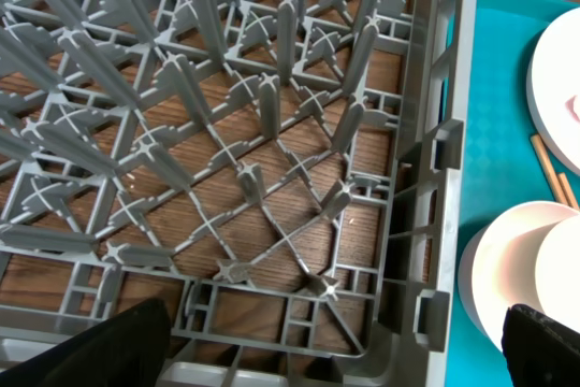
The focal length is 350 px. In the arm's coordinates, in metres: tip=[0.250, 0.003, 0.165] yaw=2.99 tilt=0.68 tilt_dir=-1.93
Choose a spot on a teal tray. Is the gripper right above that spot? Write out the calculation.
Teal tray: at (503, 183)
Going straight down, the gripper lands at: (300, 287)
Error right in the picture: about 0.174 m
Error up in the picture: about 0.088 m
Picture right, in the arm's axes = (cos(yaw), sin(yaw)) = (cos(2.99), sin(2.99)) = (-0.989, 0.151)
Picture up, in the arm's axes = (-sin(yaw), cos(yaw)) = (-0.151, -0.989)
Move = error right * picture right + error up * picture up = 0.174 * (-0.989, 0.151) + 0.088 * (-0.151, -0.989) = (-0.185, -0.061) m
Target = tip + move = (0.250, 0.003) + (-0.185, -0.061) = (0.065, -0.058) m
Length of the move = sqrt((-0.185)^2 + (-0.061)^2) = 0.195 m
Lined up (within 0.02 m)? 0.195 >= 0.02, so no
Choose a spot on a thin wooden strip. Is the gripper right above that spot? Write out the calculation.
Thin wooden strip: at (538, 145)
Going straight down, the gripper lands at: (300, 287)
Error right in the picture: about 0.208 m
Error up in the picture: about 0.124 m
Picture right, in the arm's axes = (cos(yaw), sin(yaw)) = (cos(2.99), sin(2.99)) = (-0.989, 0.151)
Picture up, in the arm's axes = (-sin(yaw), cos(yaw)) = (-0.151, -0.989)
Move = error right * picture right + error up * picture up = 0.208 * (-0.989, 0.151) + 0.124 * (-0.151, -0.989) = (-0.224, -0.091) m
Target = tip + move = (0.250, 0.003) + (-0.224, -0.091) = (0.026, -0.088) m
Length of the move = sqrt((-0.224)^2 + (-0.091)^2) = 0.242 m
Lined up (within 0.02 m)? 0.242 >= 0.02, so no
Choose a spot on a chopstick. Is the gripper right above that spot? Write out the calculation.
Chopstick: at (563, 192)
Going straight down, the gripper lands at: (300, 287)
Error right in the picture: about 0.228 m
Error up in the picture: about 0.081 m
Picture right, in the arm's axes = (cos(yaw), sin(yaw)) = (cos(2.99), sin(2.99)) = (-0.989, 0.151)
Picture up, in the arm's axes = (-sin(yaw), cos(yaw)) = (-0.151, -0.989)
Move = error right * picture right + error up * picture up = 0.228 * (-0.989, 0.151) + 0.081 * (-0.151, -0.989) = (-0.238, -0.046) m
Target = tip + move = (0.250, 0.003) + (-0.238, -0.046) = (0.012, -0.043) m
Length of the move = sqrt((-0.238)^2 + (-0.046)^2) = 0.242 m
Lined up (within 0.02 m)? 0.242 >= 0.02, so no
